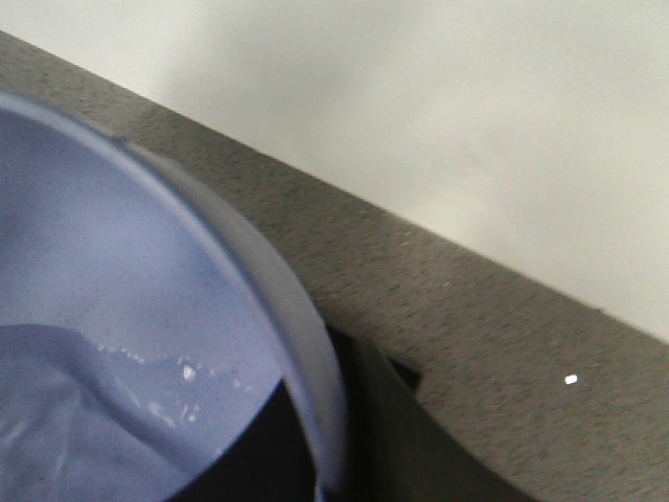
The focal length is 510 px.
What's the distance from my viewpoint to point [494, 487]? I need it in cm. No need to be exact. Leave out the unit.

6

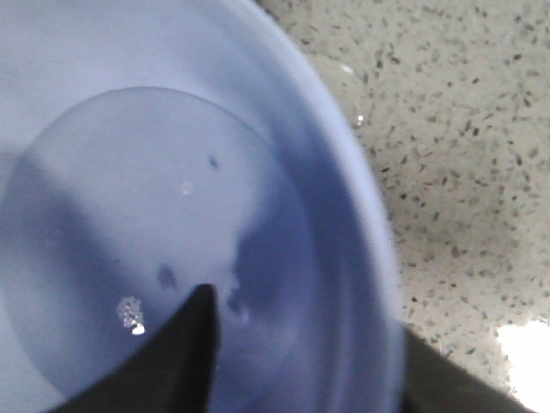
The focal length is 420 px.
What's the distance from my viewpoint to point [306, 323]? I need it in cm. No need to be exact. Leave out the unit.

12

